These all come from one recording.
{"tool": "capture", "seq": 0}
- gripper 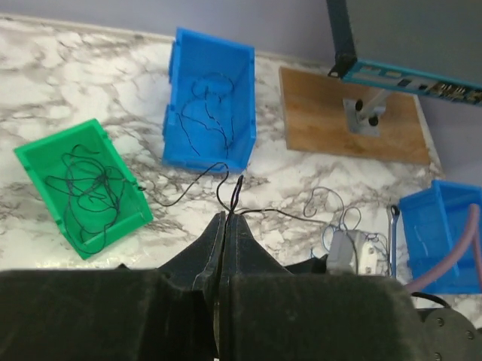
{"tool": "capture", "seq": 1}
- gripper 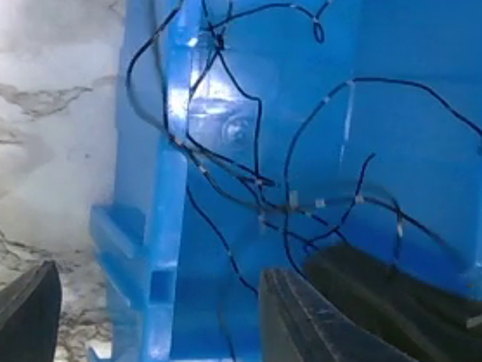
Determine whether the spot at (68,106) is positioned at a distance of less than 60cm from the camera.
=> Yes.
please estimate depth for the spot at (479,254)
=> 29.2cm.
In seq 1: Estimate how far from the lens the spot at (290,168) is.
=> 36.6cm.
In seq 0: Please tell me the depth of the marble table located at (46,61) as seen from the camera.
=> 54.3cm.
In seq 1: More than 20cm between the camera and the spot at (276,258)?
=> Yes.
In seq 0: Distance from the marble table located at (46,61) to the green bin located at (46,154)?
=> 22.1cm.
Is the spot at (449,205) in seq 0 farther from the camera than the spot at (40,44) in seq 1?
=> Yes.
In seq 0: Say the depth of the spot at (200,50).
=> 56.7cm.
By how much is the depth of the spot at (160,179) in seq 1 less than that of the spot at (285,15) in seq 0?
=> 41.5cm.
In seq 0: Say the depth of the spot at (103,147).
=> 47.7cm.
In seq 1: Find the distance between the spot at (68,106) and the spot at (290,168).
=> 12.1cm.
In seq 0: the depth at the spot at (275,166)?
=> 64.2cm.
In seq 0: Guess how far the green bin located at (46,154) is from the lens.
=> 44.3cm.
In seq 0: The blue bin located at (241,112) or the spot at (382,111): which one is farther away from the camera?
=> The spot at (382,111).
